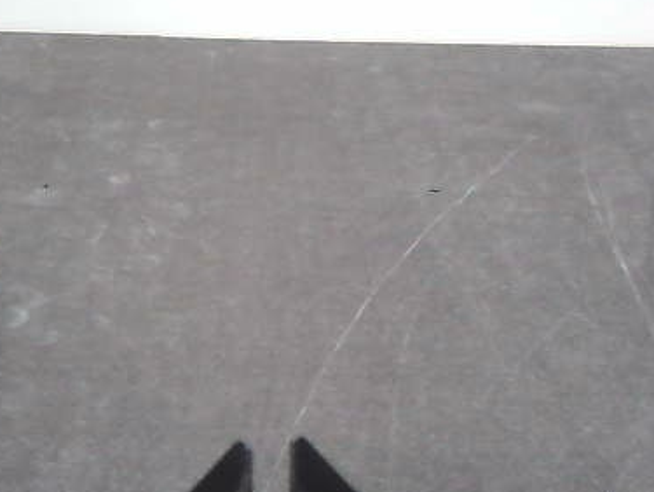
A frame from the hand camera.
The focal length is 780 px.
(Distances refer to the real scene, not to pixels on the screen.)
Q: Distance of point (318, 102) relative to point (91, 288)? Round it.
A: 28 cm
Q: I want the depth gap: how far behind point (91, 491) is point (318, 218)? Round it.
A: 18 cm
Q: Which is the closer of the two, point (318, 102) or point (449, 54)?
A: Point (318, 102)
